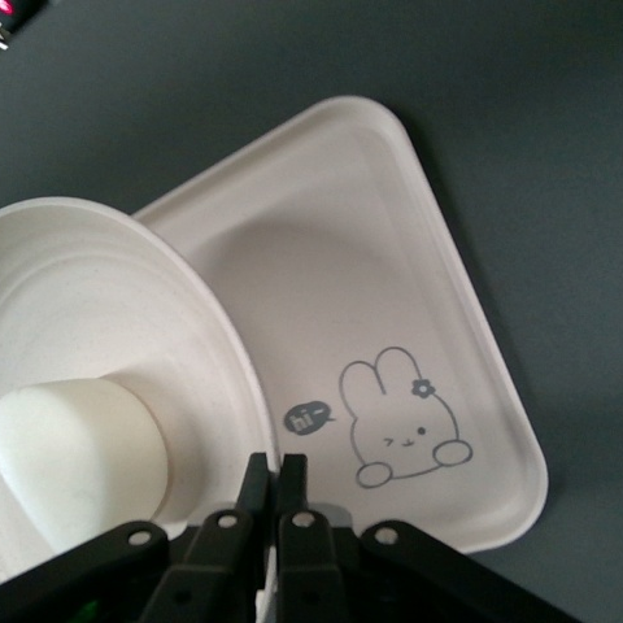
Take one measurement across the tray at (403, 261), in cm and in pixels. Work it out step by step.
True span ≈ 23.1 cm
Edge pixels: (251, 143), (495, 546)
Span in the image = √((495 − 251)² + (546 − 143)²) = 471 px
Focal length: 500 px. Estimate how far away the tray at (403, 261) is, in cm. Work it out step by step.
Depth = focal length × true span / span in the image = 500 × 23.1 / 471 = 24.5 cm
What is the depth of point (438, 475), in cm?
23.7
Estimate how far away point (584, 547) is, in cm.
21.9
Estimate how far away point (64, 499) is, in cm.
15.0
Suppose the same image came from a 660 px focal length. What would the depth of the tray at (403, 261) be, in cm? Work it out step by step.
Depth = focal length × true span / span in the image = 660 × 23.1 / 471 = 32.4 cm
